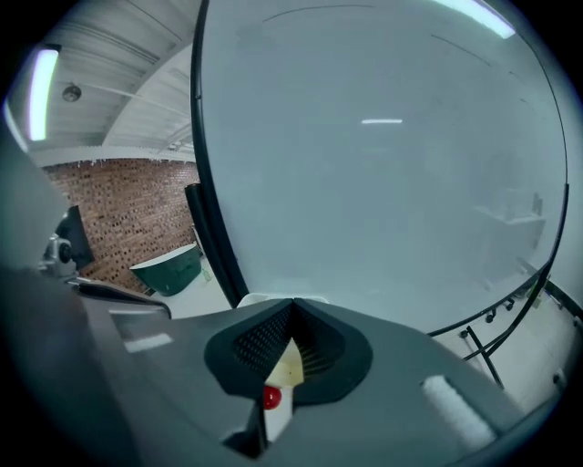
In terms of distance to the camera, which is greater: the spot at (323,272) or the spot at (383,206)?
A. the spot at (383,206) B. the spot at (323,272)
Answer:
B
Who's closer to the camera, the spot at (406,150) or the spot at (201,116)?
A. the spot at (201,116) B. the spot at (406,150)
Answer:
B
Can you tell if the spot at (251,108) is more than 200 millimetres away from the camera?
A. No B. Yes
Answer:
A
